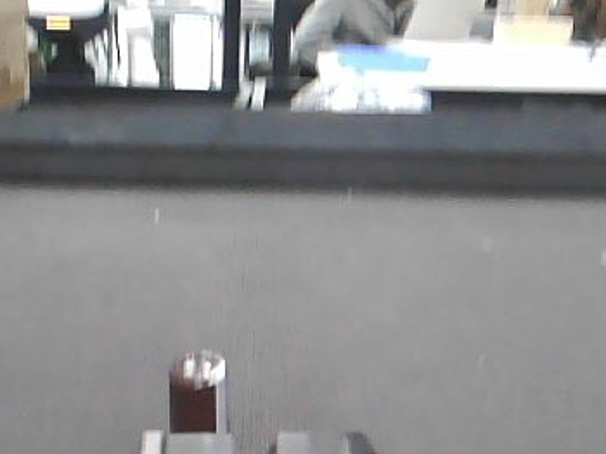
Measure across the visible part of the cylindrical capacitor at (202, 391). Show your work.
True span ≈ 2.7 cm
Opposite edges: (170, 391), (224, 391)
Span in pixels = 224 − 170 = 54 px
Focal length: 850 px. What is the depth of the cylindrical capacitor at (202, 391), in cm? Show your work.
Depth = focal length × true span ÷ span in pixels = 850 × 2.7 ÷ 54 = 42.5 cm
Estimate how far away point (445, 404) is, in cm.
48.3
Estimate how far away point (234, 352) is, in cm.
54.4
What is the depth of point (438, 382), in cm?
50.9
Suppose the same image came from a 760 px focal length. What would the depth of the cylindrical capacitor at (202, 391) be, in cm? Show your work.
Depth = focal length × true span ÷ span in pixels = 760 × 2.7 ÷ 54 = 38.0 cm
